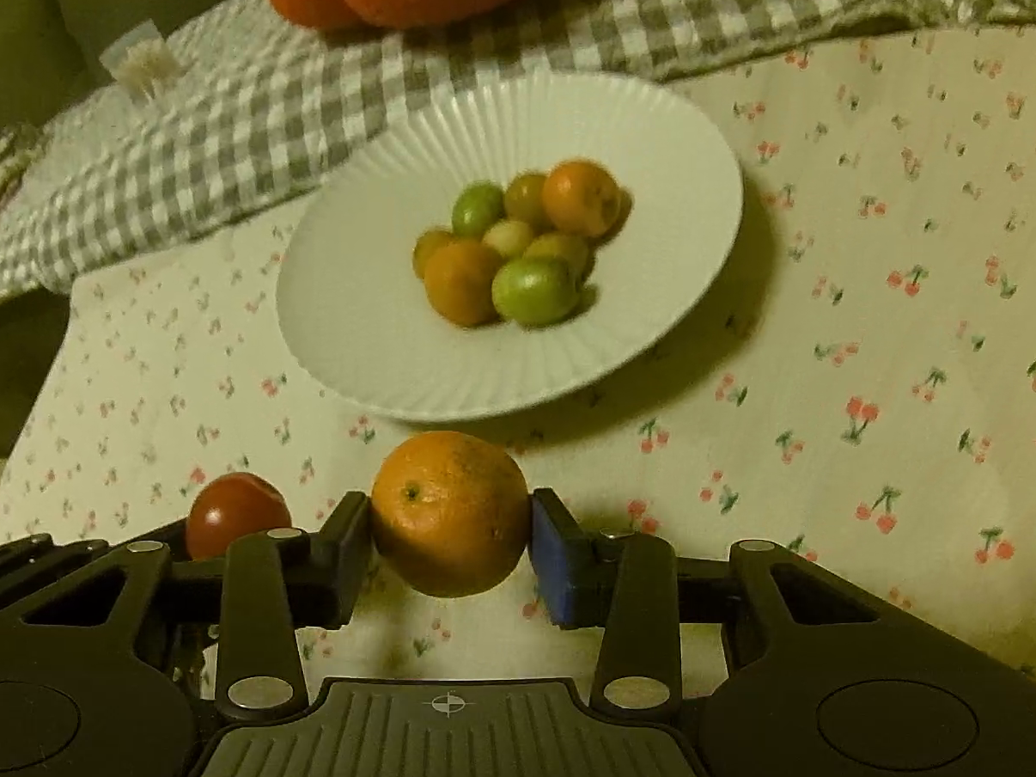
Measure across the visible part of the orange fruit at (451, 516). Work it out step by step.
Actual size ~ 3.6 cm
Endpoints: (451, 431), (451, 596)
Size in the image = 596 - 431 = 165 px
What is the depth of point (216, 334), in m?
0.38
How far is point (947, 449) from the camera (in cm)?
16.4
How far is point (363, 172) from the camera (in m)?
0.33
